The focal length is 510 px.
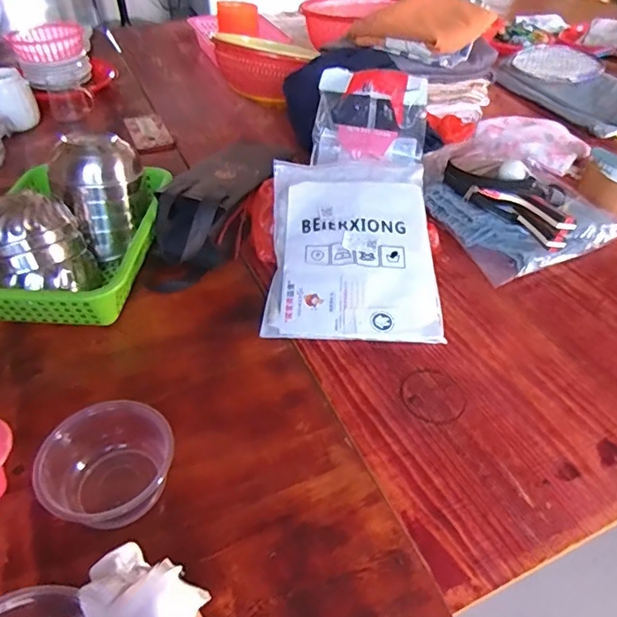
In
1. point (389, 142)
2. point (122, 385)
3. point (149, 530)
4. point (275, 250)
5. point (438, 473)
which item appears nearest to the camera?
point (149, 530)

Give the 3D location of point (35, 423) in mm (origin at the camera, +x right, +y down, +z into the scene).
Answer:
(-290, 123, 541)

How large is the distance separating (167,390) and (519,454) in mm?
384

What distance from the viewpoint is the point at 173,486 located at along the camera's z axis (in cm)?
48.6

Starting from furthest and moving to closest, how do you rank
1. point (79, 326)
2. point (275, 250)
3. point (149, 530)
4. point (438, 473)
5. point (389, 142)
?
point (389, 142)
point (275, 250)
point (79, 326)
point (438, 473)
point (149, 530)

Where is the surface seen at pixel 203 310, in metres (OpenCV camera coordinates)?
(-0.138, 0.003, 0.669)

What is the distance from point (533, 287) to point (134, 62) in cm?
122.5

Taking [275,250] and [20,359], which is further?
[275,250]

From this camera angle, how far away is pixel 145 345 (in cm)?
62.7

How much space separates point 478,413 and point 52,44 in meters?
1.226

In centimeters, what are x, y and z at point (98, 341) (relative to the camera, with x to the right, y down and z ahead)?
(-25.8, 4.0, 62.4)

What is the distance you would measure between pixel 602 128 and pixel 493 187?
506 millimetres

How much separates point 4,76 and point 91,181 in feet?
1.890

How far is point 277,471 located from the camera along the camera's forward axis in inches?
19.84

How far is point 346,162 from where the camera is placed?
2.644ft

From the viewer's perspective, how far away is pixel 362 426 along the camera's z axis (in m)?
0.543

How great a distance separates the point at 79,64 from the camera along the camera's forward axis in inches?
48.07

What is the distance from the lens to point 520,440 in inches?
21.25

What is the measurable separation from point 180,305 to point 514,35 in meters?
1.408

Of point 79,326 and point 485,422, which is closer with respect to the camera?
point 485,422

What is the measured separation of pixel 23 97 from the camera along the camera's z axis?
109.0cm

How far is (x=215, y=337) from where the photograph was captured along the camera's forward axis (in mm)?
637

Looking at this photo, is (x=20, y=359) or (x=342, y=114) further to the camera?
(x=342, y=114)
